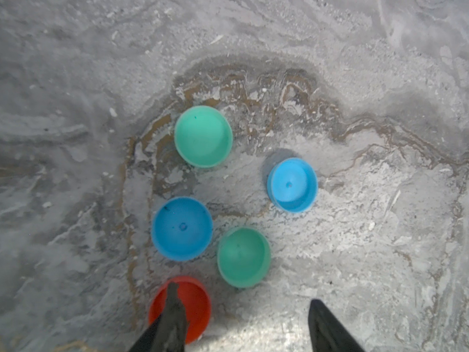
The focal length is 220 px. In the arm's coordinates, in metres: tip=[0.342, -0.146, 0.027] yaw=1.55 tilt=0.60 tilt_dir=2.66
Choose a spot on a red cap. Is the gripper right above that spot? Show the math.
Red cap: pixel (200, 309)
Where the gripper would land: (237, 296)
Offset right in the picture ≈ -0.018 m
Offset up in the picture ≈ -0.002 m
Picture right, in the arm's axes = (cos(yaw), sin(yaw)) = (cos(1.55), sin(1.55)) = (0.021, 1.000)
Picture up, in the arm's axes = (-sin(yaw), cos(yaw)) = (-1.000, 0.021)
Move = offset right × picture right + offset up × picture up = -0.018 × (0.021, 1.000) + (-0.002) × (-1.000, 0.021) = (0.002, -0.018) m
Target = tip + move = (0.342, -0.146) + (0.002, -0.018) = (0.344, -0.164) m
Length of the move = √(0.002² + (-0.018)²) = 0.018 m
Lined up (within 0.02 m)? 0.018 < 0.02, so yes
